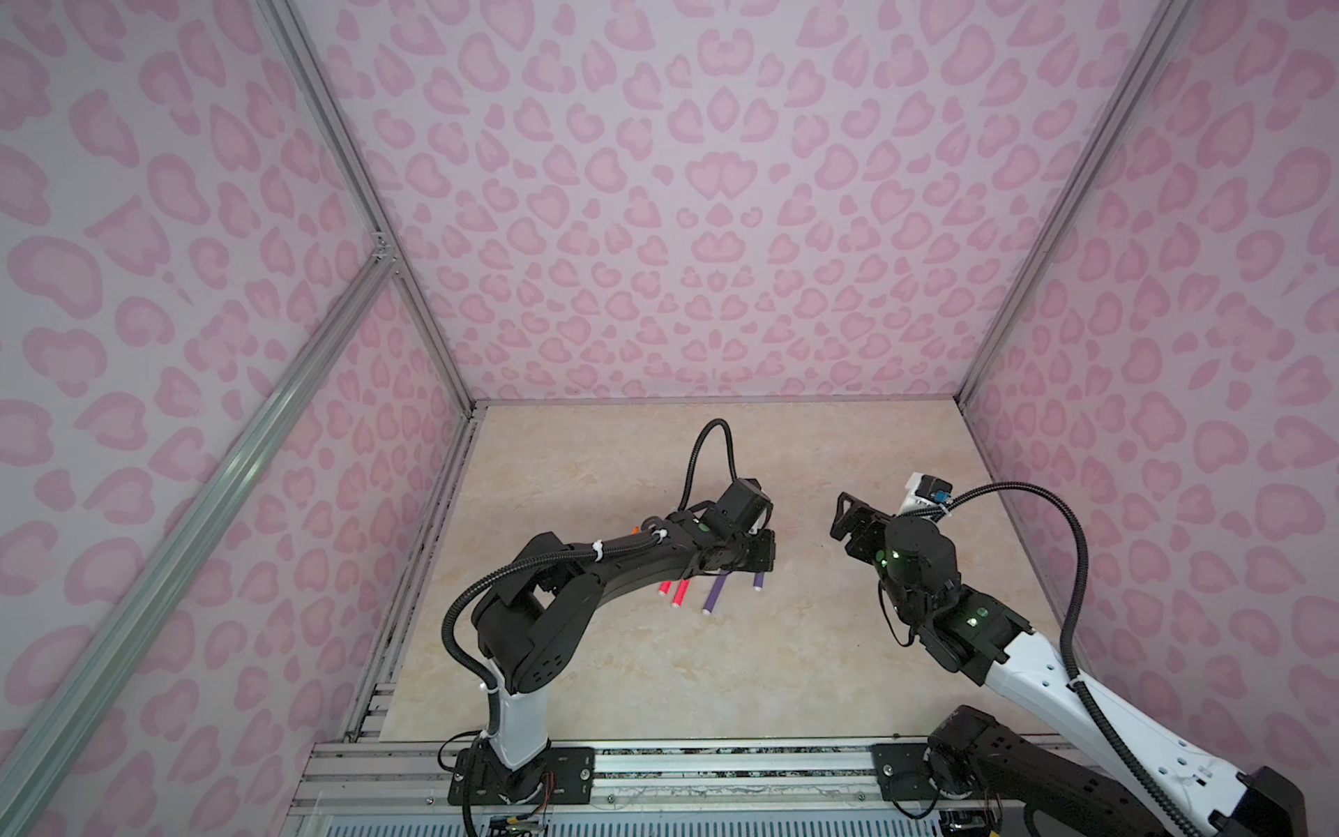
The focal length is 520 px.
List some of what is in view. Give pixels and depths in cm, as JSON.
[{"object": "aluminium frame strut", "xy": [381, 259], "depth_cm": 91.5}, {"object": "aluminium base rail", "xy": [405, 778], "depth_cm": 76.4}]
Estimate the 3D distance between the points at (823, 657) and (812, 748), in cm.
13.6
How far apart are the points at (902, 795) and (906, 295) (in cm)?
87.4
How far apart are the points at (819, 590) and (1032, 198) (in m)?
0.779
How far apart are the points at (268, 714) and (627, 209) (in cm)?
93.3
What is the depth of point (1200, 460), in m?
0.712
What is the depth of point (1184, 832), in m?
0.419
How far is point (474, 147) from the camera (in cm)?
84.7
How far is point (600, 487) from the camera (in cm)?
108.5
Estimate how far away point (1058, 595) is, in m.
0.969
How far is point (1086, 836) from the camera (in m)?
0.528
